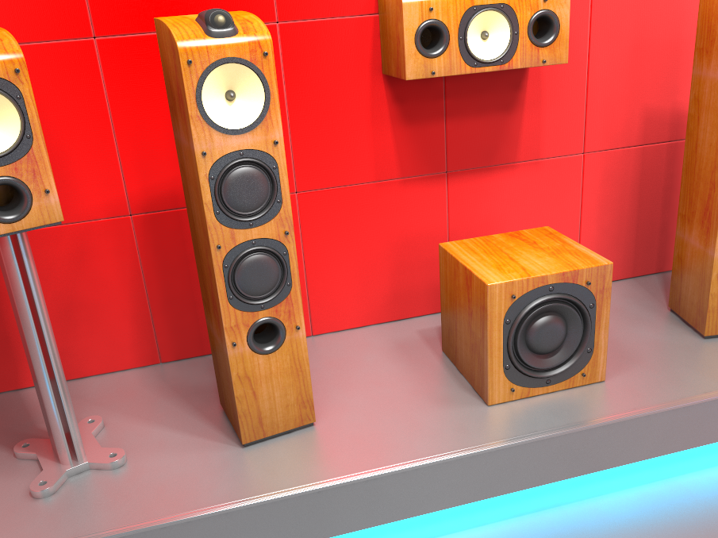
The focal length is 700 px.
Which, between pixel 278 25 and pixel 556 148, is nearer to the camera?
pixel 278 25

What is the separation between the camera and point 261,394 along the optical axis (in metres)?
1.78

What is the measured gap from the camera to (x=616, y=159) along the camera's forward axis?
8.05 feet

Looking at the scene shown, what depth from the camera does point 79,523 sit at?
1583mm

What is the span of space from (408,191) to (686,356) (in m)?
0.98

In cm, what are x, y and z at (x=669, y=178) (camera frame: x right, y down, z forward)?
(112, -33, 253)

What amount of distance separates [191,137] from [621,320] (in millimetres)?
1537

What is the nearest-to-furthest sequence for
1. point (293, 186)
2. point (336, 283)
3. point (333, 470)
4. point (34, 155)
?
point (34, 155), point (333, 470), point (293, 186), point (336, 283)

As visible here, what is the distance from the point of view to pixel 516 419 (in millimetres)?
1836

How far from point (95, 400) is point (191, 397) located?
0.29m

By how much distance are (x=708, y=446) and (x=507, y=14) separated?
1.38 m

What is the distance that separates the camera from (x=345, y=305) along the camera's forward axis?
7.79 feet

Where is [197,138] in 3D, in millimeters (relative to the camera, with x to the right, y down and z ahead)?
(-348, -280, 1521)

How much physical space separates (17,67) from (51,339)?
0.62 m

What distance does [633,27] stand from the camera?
7.56ft

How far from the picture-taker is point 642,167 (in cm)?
249

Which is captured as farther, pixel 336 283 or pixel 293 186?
pixel 336 283

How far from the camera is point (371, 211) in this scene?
2285 mm

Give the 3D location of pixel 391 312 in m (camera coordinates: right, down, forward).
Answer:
(0.11, 0.15, 2.43)

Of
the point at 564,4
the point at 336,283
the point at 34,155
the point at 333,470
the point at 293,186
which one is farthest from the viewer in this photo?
the point at 336,283

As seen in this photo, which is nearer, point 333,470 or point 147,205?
point 333,470

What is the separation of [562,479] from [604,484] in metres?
0.20

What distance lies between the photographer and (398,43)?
1946 millimetres
